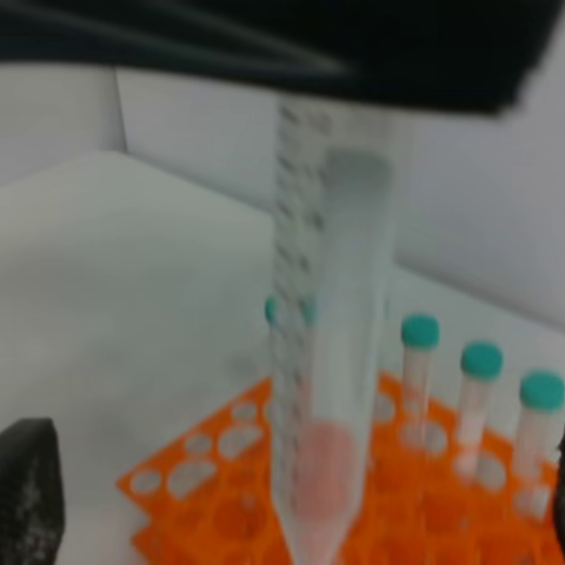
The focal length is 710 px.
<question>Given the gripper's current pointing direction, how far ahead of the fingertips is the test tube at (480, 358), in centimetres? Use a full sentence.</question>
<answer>Along where the gripper points, the separation between its tips and the test tube at (480, 358) is 24.4 cm.</answer>
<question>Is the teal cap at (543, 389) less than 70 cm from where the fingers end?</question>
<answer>Yes</answer>
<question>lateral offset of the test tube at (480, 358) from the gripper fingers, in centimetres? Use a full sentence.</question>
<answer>Compared with the fingertips, the test tube at (480, 358) sits off to the side by 11.0 cm right.</answer>
